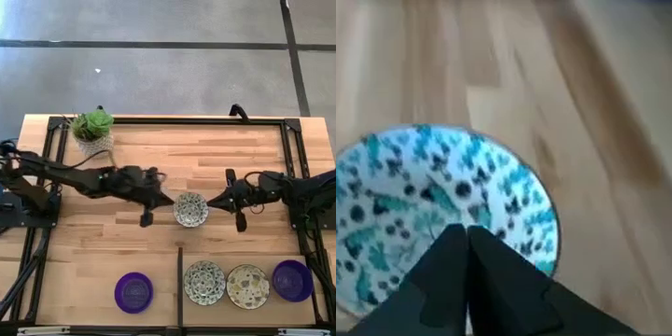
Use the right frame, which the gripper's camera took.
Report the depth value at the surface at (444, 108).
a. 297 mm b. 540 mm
a.
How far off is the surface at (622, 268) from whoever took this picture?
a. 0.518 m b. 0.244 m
b.
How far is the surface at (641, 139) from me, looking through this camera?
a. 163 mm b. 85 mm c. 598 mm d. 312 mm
d.
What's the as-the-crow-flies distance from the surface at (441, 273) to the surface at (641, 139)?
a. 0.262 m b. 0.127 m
a.
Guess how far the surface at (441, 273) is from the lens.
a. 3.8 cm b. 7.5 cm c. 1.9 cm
b.
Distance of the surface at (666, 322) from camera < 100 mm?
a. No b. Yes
a.
